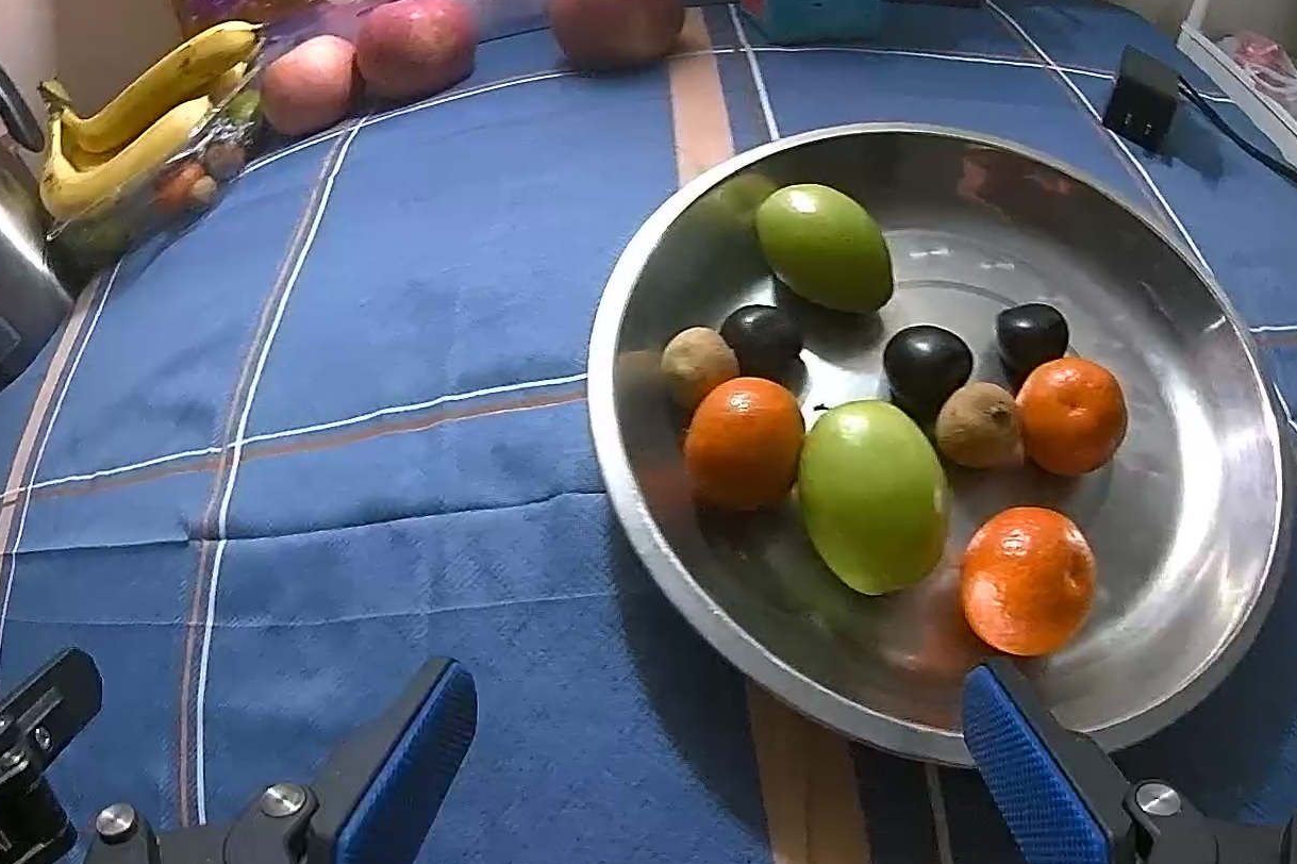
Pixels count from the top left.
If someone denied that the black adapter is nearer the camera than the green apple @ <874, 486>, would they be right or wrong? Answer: right
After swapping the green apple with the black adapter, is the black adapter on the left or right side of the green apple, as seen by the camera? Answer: left
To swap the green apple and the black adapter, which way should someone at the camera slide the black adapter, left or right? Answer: left
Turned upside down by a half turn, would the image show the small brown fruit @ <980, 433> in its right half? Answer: no
